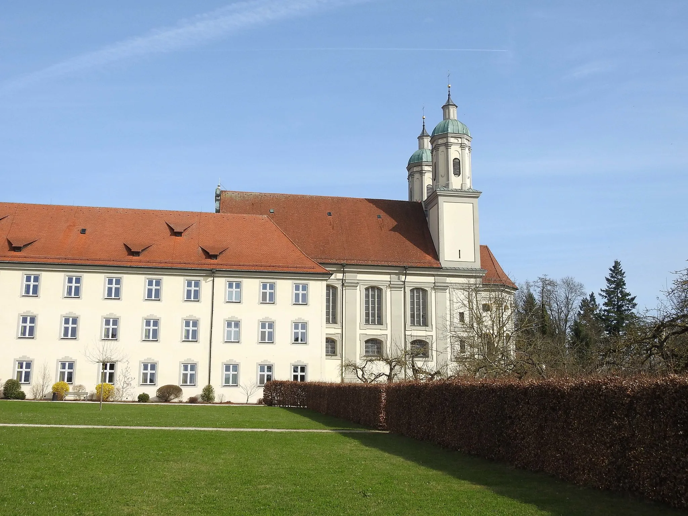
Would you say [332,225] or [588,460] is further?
[332,225]

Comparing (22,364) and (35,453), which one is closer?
(35,453)

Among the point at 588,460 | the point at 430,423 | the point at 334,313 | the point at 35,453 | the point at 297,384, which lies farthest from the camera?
the point at 334,313

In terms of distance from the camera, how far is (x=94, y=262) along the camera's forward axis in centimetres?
4006

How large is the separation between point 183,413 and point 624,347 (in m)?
18.9

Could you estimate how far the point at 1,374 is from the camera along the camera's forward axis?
37.9 metres

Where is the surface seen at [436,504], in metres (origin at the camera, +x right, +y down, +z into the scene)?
(1.44, 3.83, 10.72)

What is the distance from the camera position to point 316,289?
4222 cm

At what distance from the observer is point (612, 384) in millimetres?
11664

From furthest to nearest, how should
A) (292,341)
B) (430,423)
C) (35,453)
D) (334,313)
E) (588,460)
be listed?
(334,313) → (292,341) → (430,423) → (35,453) → (588,460)

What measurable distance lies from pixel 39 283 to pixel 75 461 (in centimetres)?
2848

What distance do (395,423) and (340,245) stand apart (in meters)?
29.2

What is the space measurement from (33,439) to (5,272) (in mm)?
25484

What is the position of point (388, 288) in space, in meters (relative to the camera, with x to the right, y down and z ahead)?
(3.20, 2.21, 49.66)

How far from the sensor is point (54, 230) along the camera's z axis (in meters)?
41.7

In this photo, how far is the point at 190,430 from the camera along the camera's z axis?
21062mm

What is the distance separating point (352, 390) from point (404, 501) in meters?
14.9

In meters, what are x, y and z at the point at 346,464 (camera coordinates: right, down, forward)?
(0.06, 4.34, 14.49)

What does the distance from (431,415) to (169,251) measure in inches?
1052

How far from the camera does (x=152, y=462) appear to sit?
14219 mm

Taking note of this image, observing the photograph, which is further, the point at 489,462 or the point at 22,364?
the point at 22,364

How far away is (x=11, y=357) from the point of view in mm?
38250

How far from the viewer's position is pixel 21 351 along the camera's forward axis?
38469 millimetres
